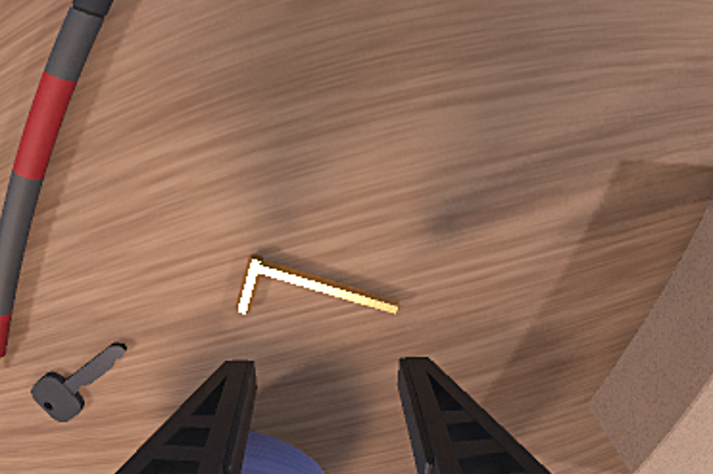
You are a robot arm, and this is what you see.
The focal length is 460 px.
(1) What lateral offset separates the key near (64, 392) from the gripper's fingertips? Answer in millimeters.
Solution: My estimate is 92 millimeters to the left.
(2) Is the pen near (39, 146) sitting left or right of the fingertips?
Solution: Looks like left.
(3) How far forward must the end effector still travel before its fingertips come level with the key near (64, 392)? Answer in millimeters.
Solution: 34 millimeters forward.
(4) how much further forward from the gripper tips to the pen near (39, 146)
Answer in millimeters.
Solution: 25 millimeters ahead.
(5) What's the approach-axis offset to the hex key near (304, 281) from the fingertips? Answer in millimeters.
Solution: Something like 31 millimeters.
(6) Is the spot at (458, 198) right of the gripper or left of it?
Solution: Right, I think.
